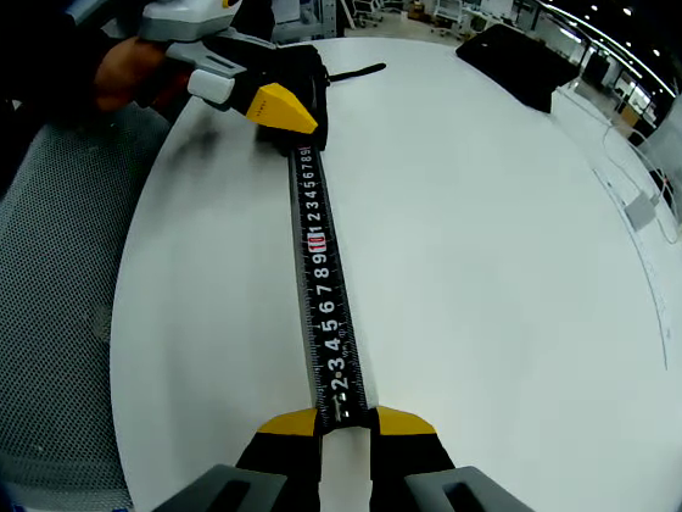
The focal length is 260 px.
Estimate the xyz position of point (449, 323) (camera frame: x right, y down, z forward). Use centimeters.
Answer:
(6.4, 3.9, 13.7)

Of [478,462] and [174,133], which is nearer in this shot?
[478,462]

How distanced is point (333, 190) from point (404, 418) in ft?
0.500

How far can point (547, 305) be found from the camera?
138mm

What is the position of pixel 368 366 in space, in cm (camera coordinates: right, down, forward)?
(1.5, 5.9, 12.8)

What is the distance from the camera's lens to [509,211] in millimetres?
173

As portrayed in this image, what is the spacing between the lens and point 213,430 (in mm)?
111

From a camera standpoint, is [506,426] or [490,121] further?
[490,121]

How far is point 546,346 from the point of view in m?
0.125

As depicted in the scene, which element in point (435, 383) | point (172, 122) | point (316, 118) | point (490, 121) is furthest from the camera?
point (172, 122)

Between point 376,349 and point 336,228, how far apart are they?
0.264 feet

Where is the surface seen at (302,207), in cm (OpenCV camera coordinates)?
(-2.3, -3.0, 15.5)

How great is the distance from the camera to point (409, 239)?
0.163 metres

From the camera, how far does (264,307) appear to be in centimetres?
14.5

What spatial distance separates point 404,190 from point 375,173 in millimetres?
27

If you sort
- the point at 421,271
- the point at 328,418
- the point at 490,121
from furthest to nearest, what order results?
1. the point at 490,121
2. the point at 421,271
3. the point at 328,418

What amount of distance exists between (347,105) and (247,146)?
0.367ft

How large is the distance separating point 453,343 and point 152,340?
195 mm

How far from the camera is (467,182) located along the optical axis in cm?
18.7

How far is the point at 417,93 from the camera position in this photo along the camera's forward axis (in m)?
0.255

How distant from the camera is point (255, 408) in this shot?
0.118 m

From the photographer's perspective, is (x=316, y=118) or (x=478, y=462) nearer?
(x=478, y=462)

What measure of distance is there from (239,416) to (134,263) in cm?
15.1
